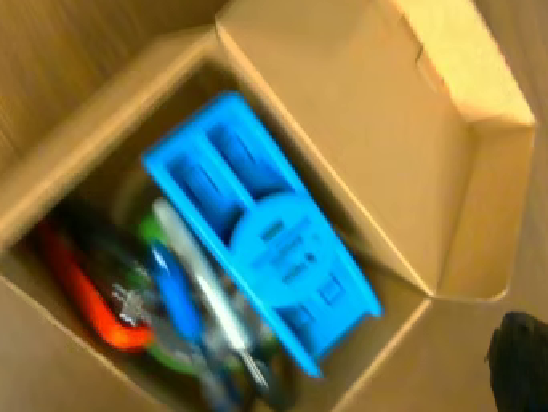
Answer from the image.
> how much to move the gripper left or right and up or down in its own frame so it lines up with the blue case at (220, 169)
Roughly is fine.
1 cm left; 4 cm down
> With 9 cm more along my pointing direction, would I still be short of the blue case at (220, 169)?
yes
